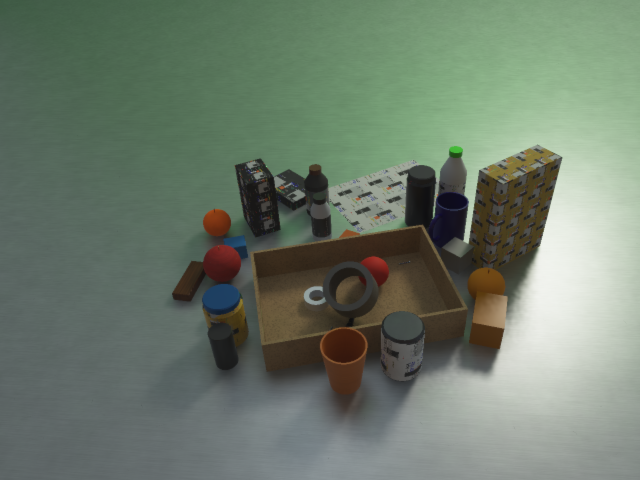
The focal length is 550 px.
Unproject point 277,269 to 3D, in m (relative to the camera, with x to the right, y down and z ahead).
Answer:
(-0.093, 0.064, 1.210)

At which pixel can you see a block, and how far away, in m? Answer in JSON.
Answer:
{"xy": [488, 320], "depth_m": 1.011}

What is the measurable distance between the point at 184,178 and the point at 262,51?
955mm

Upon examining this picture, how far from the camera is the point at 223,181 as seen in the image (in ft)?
5.03

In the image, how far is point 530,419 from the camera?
0.92m

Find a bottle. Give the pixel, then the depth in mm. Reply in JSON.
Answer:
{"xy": [315, 185], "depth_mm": 1322}

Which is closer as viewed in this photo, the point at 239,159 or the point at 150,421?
the point at 150,421

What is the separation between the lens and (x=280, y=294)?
1.17m

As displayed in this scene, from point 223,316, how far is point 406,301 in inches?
14.77

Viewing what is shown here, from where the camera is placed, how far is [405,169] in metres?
1.52

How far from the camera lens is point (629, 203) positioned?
4.426 feet

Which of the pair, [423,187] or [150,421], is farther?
[423,187]

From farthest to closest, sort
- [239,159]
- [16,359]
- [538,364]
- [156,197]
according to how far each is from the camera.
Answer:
[239,159]
[156,197]
[16,359]
[538,364]

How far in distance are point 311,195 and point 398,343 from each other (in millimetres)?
526

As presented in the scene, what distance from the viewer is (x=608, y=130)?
1625 millimetres

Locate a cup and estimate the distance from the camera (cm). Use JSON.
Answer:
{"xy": [344, 351], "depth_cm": 98.9}

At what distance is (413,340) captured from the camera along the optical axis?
920 mm

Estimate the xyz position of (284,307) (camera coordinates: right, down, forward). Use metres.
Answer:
(-0.073, 0.139, 1.142)

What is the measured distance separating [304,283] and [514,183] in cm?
47.2

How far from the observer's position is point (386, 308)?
1.12 m
